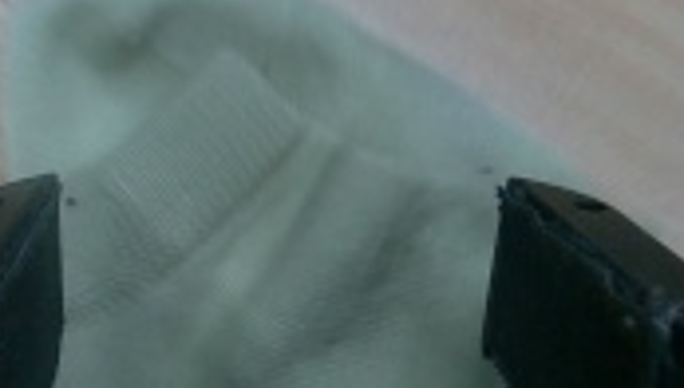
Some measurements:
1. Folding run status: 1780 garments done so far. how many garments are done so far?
1780 garments are done so far.
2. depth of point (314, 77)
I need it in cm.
12.8 centimetres.
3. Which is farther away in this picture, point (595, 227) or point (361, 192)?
Point (361, 192).
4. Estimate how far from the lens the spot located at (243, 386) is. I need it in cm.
10.3 centimetres.
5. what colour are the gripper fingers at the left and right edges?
Black
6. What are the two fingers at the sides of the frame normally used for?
Gripping objects
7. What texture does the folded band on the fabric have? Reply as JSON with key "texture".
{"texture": "ribbed"}
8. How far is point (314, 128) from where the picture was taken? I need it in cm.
12.2 centimetres.
